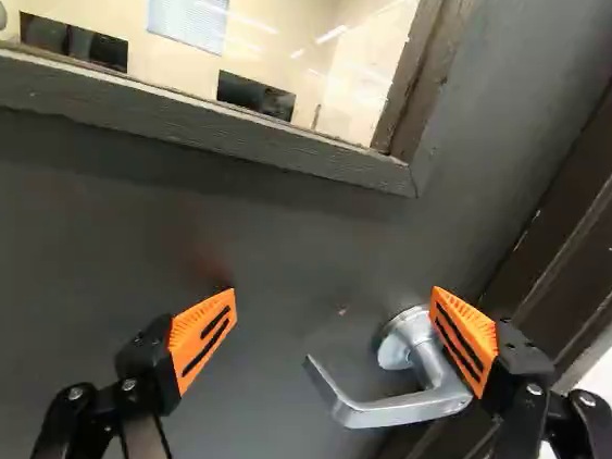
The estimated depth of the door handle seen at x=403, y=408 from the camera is one hundred eighty-four millimetres.
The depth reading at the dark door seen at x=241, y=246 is one hundred eighty-three millimetres.
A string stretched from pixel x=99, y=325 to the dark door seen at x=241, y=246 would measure one hundred eleven millimetres.
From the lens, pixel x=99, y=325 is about one hundred eighty-five millimetres away.
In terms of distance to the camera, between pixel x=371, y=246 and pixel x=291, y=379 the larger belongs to pixel x=291, y=379.
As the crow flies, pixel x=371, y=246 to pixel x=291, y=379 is one hundred fifty-five millimetres.
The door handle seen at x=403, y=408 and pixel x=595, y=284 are one hundred seventy-eight millimetres apart.
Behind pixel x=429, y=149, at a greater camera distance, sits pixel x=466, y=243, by fifty-two millimetres.
